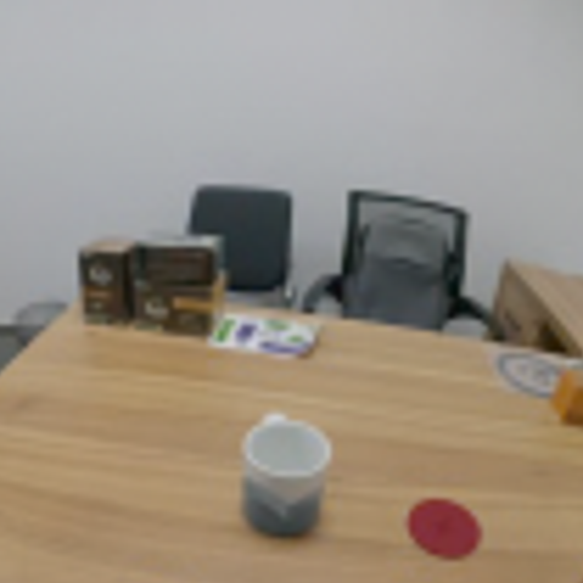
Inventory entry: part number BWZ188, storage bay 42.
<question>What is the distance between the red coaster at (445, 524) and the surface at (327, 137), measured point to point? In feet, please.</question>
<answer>Approx. 5.7 ft.</answer>
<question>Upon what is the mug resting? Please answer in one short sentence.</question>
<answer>The mug is resting on the table.</answer>
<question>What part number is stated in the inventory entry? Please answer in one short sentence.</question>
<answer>The part number is BWZ188.</answer>
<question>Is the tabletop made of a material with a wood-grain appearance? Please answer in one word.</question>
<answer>Yes</answer>
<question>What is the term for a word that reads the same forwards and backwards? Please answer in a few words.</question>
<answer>A palindrome</answer>
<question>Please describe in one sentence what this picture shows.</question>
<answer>The picture shows a wooden table with a mug and various other items on it, with two office chairs behind it against a plain wall.</answer>
